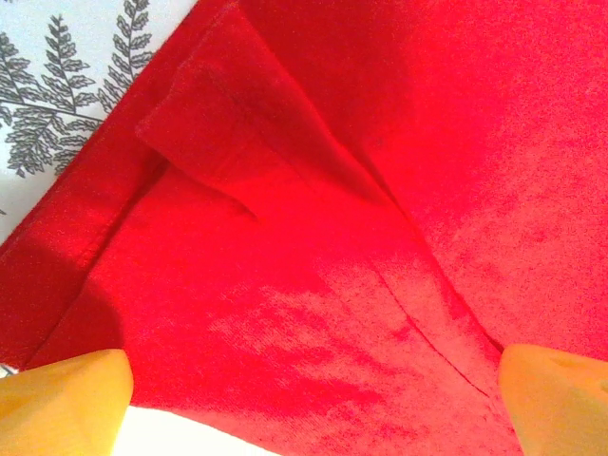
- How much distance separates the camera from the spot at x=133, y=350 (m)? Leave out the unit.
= 0.104
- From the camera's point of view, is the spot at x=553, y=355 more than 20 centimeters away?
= No.
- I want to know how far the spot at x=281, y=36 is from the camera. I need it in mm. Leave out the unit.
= 99
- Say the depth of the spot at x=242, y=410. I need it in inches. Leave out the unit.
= 4.7
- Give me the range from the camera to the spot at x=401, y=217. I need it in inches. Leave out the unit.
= 4.9
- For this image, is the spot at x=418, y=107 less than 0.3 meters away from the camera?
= Yes.
